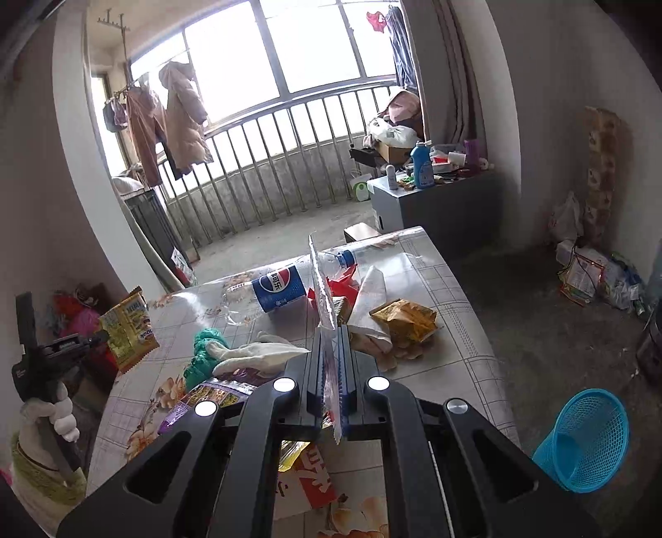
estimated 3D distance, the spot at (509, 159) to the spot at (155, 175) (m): 2.28
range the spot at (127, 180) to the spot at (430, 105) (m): 2.40
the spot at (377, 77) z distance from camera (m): 1.86
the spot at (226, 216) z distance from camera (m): 2.37
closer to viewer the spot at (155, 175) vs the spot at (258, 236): spot at (155, 175)
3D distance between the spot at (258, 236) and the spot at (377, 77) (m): 1.91
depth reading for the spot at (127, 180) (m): 1.62
